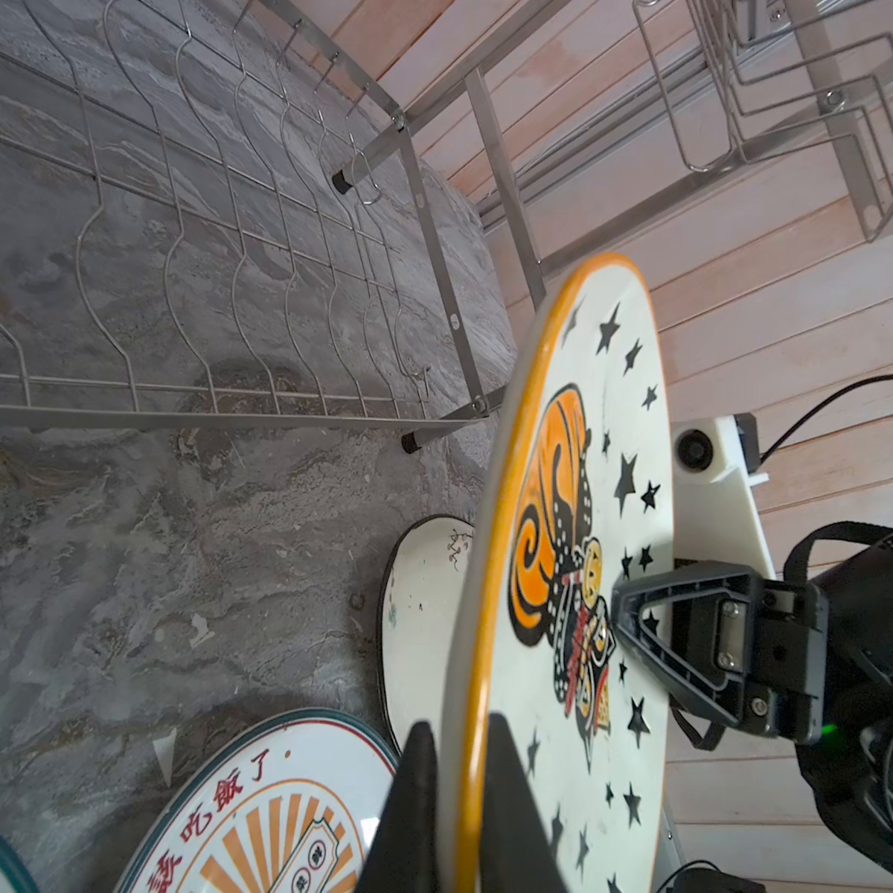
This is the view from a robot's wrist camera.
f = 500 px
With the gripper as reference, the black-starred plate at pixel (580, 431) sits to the right.
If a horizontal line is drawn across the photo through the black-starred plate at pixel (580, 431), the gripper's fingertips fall below it.
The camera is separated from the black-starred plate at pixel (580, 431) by 5.6 inches.
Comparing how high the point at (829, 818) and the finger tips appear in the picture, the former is lower.
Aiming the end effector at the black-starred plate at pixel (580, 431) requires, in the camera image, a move up.
